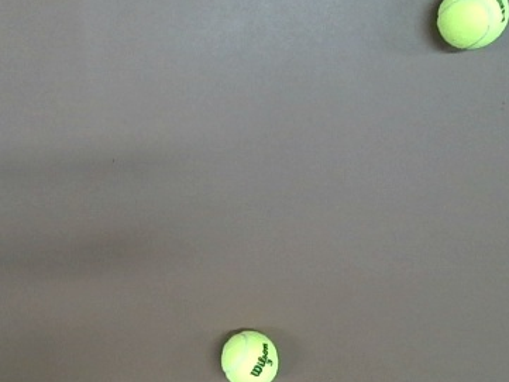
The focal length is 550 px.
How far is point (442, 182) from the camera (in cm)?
63.9
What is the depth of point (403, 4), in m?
0.592
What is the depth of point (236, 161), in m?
0.636
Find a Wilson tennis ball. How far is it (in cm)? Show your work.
Pixel: (251, 353)
Edge pixels: (222, 360), (278, 360)
Span in pixels = 278 - 222 = 56 px
Physical span ~ 6.7 cm
Depth = focal length * physical span / span in pixels = 550 * 6.7 / 56 = 65.8 cm
